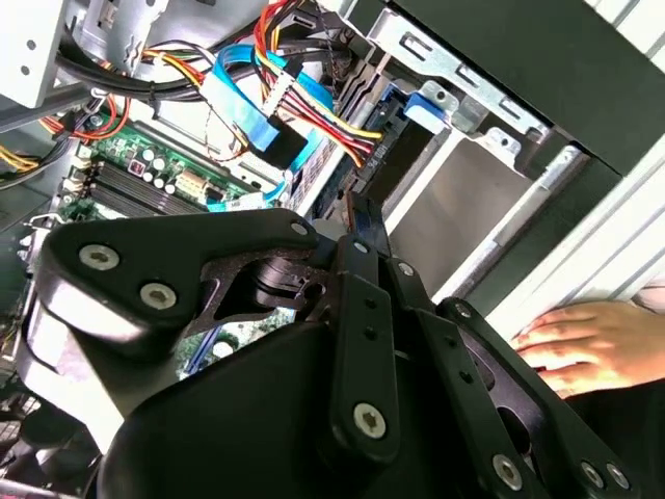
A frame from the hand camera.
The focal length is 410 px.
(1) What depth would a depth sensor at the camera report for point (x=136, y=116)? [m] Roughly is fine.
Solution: 0.31 meters.
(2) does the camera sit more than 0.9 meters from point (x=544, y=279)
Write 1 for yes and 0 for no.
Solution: 0
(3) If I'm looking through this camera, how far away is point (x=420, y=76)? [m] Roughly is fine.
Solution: 0.17 meters.
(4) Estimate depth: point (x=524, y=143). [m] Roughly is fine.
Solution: 0.17 meters.
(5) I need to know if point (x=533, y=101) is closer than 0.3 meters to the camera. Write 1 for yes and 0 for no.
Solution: 1
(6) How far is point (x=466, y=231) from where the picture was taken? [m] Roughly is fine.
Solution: 0.24 meters.
